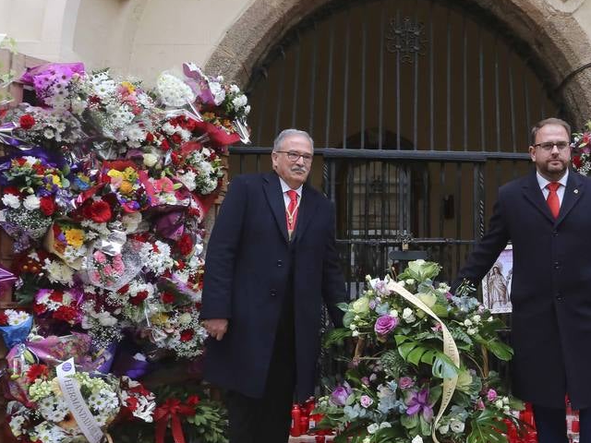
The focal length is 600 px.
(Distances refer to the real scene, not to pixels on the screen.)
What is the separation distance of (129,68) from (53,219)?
2897mm

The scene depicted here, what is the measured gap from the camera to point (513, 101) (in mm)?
6029

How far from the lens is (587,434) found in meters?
2.77

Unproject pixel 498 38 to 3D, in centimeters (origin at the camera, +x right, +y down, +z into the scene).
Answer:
(205, -184, 598)

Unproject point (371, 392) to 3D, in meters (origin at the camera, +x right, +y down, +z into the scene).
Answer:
(0.40, 0.89, 3.03)

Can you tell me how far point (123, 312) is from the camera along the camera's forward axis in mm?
3385

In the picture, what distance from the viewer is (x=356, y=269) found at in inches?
192

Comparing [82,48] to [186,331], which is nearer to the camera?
[186,331]

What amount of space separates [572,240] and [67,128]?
257 centimetres

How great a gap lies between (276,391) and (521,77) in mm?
4558

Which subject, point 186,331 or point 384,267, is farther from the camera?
point 384,267

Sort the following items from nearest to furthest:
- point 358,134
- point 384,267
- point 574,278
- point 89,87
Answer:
point 574,278
point 89,87
point 384,267
point 358,134

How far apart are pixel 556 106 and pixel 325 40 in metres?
2.66

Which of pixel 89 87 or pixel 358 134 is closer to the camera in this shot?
pixel 89 87

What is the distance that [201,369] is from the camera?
3.65 m

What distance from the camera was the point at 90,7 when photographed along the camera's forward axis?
17.6ft

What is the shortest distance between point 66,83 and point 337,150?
2122mm

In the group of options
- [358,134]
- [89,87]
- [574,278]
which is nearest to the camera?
[574,278]

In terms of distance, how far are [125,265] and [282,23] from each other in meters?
3.23

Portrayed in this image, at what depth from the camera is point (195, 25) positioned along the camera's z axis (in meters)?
5.73

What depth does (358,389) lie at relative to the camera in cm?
305

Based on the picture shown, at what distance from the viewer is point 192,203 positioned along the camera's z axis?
368 cm

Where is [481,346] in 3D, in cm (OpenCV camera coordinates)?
(96, 64, 295)
